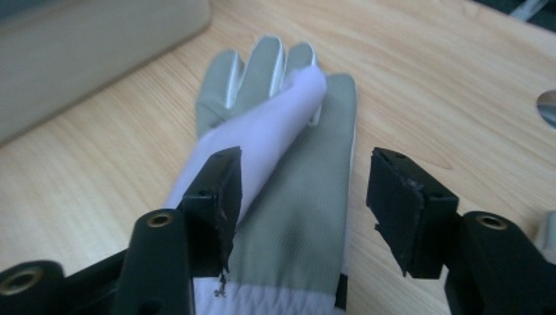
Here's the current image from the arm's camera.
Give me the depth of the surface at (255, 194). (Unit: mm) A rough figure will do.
Somewhere near 153 millimetres.
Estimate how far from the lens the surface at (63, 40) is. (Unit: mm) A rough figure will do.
About 189 millimetres.
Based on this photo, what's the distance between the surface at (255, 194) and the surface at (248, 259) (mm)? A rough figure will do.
roughly 33 millimetres
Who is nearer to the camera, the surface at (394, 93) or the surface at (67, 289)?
That's the surface at (67, 289).
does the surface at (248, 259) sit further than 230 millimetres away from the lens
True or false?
false
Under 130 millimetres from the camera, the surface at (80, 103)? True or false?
false
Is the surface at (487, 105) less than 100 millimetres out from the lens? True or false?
false
